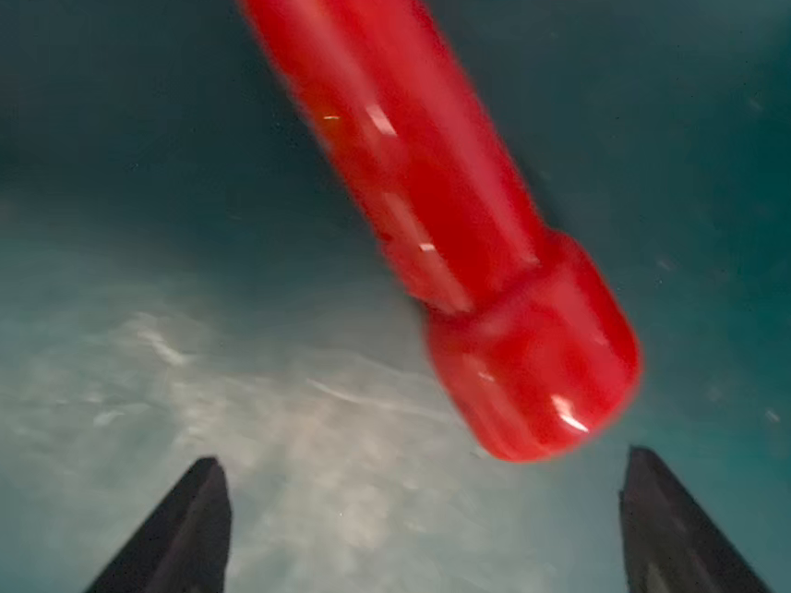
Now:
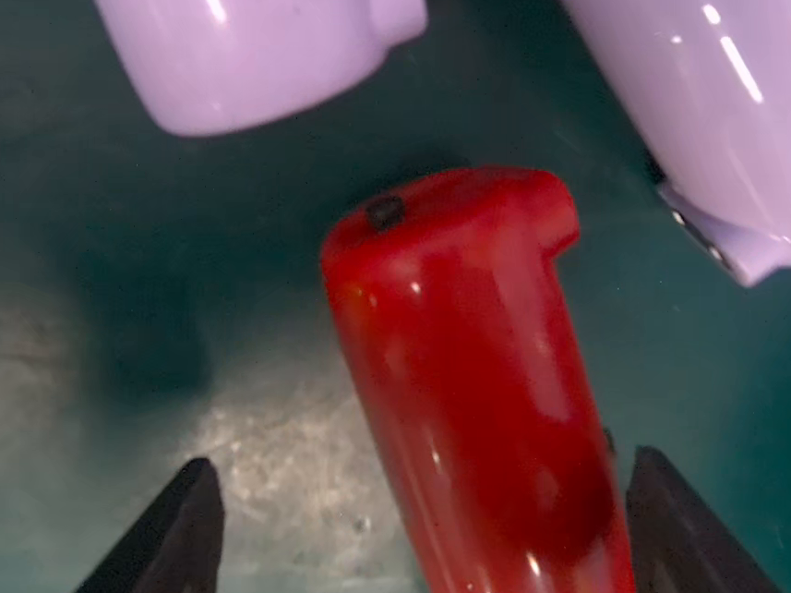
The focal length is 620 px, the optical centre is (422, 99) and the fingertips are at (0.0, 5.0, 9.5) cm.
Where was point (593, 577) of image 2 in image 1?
[485, 183]
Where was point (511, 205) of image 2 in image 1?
out of view
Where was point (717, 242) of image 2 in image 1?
out of view
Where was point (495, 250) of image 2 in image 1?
out of view
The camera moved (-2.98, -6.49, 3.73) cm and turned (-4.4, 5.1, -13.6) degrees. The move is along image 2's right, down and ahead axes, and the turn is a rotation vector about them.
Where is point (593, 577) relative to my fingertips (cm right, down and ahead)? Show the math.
In image 1: (485, 183)
Lens distortion: small
Corrected for the turn = (485, 183) rotated by (4.4, -5.1, 13.6) degrees = (414, 141)
Shift in y = 141 − 577 = -436 px
Pixels from centre = 141 − 99 = 42 px
Depth = (focal length × move down − pixels from centre × move ahead) / shift = (620 × (-6.49) − 42 × 3.73) / (-436) = (-4023.8 − 156.66) / (-436) = -4180.46 / (-436) = 9.6 cm
Right of the camera ≈ 2.7 cm
Down from the camera ≈ 6.9 cm
Offset = (right, down, depth) − fingertips = (2.7, 6.9, 9.6) − (0.0, 5.0, 9.5) = (2.7, 1.9, 0.1) cm
Between the fingers? maybe
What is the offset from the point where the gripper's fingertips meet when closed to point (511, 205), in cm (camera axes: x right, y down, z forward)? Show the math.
In image 1: out of view, so can't triangulate
Depth by eye ≈ 9.0 cm
Right of the camera = (x − centre x) × depth / focal length = (511 − 422) × 9.0 / 620 = 1.3 cm
Down from the camera = (y − centre y) × depth / focal length = (205 − 99) × 9.0 / 620 = 1.5 cm
Offset = (right, down, depth) − fingertips = (1.3, 1.5, 9.0) − (0.0, 5.0, 9.5) = (1.3, -3.5, -0.5) cm
Between the fingers? no
